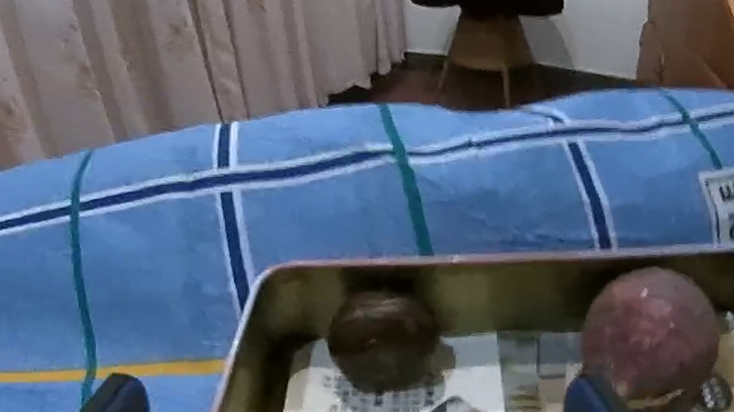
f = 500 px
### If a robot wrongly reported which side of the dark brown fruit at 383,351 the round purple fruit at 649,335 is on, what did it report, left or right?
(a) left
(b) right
a

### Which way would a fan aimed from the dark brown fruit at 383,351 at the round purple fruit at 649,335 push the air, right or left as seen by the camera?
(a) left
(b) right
b

